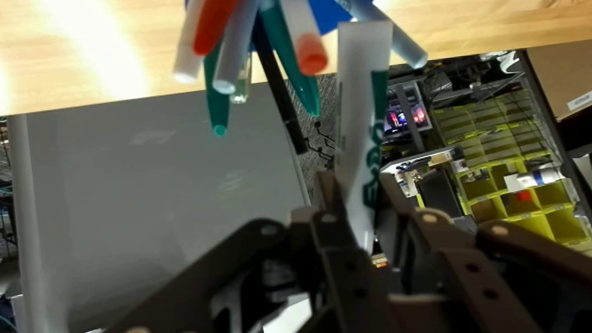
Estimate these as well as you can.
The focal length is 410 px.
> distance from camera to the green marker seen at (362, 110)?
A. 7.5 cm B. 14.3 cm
B. 14.3 cm
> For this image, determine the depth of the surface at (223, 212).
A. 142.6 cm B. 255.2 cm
A. 142.6 cm
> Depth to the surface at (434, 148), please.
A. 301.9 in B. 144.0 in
B. 144.0 in
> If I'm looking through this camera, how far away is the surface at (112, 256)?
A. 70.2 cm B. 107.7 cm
B. 107.7 cm
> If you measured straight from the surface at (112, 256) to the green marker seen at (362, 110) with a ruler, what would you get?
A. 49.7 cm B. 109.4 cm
B. 109.4 cm
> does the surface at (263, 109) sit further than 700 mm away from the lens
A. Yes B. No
A. Yes
